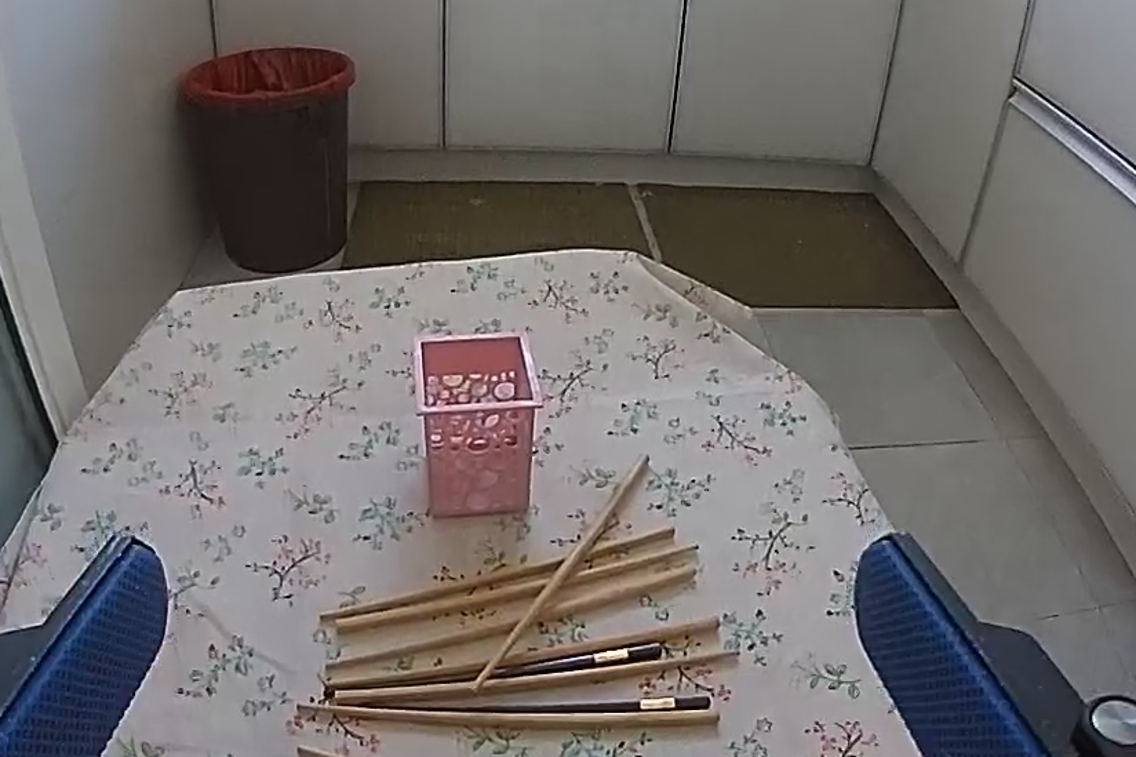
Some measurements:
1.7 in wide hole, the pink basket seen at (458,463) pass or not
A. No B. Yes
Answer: A
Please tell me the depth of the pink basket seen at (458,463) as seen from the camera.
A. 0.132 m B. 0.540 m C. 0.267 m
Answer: B
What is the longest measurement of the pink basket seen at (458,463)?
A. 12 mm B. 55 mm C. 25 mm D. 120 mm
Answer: D
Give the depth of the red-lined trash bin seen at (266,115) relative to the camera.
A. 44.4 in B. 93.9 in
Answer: A
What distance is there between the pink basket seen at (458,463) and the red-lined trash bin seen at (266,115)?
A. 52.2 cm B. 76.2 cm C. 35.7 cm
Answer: B
